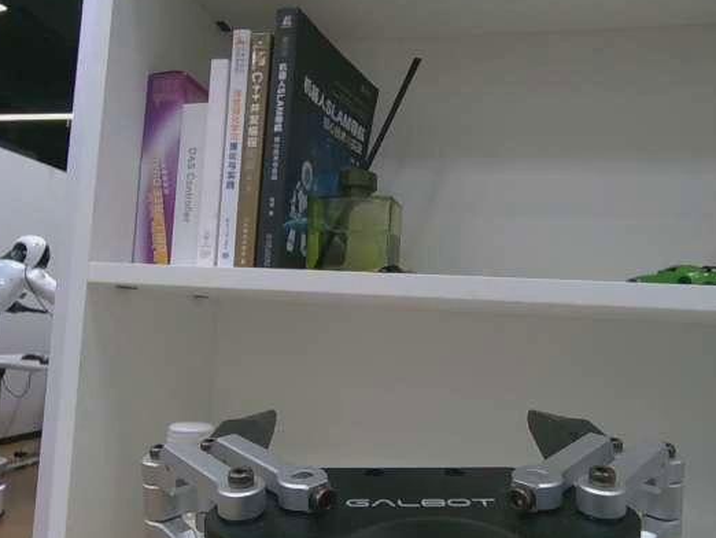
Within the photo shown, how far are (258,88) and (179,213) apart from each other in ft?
0.47

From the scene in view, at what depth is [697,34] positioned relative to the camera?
59.9 centimetres

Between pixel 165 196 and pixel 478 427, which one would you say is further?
pixel 478 427

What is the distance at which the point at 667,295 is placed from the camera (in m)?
0.37

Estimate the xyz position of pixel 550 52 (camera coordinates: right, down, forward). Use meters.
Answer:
(0.228, -0.255, 0.637)

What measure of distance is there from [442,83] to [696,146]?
0.975 feet

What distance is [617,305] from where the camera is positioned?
37.5 cm

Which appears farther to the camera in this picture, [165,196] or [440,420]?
[440,420]

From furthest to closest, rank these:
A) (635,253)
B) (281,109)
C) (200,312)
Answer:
1. (200,312)
2. (635,253)
3. (281,109)

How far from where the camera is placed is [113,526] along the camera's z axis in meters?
0.52

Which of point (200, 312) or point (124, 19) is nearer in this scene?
point (124, 19)

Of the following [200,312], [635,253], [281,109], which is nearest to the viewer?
[281,109]

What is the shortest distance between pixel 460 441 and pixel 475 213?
269 millimetres

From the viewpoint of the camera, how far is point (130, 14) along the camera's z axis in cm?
53.2

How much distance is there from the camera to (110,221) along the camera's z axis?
1.667ft

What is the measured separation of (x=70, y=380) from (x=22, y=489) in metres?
3.14

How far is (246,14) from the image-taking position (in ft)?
2.17

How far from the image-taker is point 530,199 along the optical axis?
0.62m

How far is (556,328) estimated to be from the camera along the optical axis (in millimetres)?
600

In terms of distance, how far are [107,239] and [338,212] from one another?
219mm

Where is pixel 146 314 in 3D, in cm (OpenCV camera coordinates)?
(-22.0, 4.8, 56.0)

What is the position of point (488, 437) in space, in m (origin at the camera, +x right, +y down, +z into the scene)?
(0.151, 0.194, 0.605)

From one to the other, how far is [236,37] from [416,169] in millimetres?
252
